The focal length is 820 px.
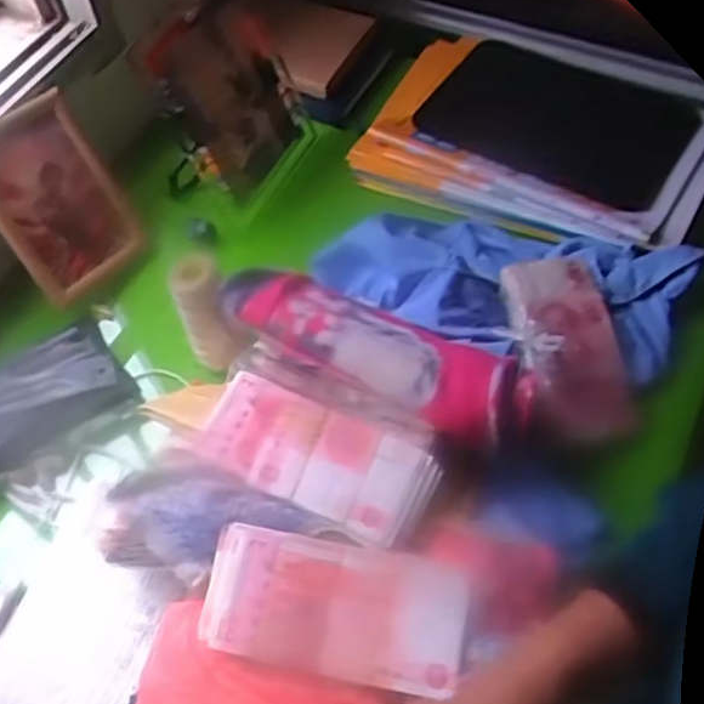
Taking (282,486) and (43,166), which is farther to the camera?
(43,166)

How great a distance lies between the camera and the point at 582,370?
722 mm

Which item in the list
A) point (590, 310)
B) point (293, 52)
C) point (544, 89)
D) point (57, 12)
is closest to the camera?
point (590, 310)

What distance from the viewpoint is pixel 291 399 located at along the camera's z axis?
2.172 feet

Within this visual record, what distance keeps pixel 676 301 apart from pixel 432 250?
0.857ft

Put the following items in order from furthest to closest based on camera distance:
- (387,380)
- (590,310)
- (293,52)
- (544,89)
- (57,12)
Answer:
(293,52)
(544,89)
(57,12)
(590,310)
(387,380)

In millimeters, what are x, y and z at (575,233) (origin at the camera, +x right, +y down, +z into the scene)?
(235, -125, 864)

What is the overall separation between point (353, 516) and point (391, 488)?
0.125 ft

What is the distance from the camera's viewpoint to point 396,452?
64.5cm

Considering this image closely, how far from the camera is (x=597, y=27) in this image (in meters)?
1.072

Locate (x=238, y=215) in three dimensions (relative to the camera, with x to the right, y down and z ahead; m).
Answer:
(-0.134, -0.161, 0.962)

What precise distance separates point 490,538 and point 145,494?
268mm

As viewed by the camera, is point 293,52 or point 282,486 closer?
point 282,486

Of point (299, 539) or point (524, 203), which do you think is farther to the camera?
point (524, 203)

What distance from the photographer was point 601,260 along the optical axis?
85.5cm

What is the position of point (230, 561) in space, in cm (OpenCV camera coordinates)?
(-8.6, 14.8, 57.8)

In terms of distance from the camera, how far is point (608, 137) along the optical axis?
116.9 centimetres

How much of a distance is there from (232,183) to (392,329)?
0.354m

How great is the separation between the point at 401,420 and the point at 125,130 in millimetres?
606

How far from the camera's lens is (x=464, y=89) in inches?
44.13

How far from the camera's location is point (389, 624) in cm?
56.8

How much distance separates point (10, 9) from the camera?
0.997 meters

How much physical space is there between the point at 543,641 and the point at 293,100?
31.17 inches
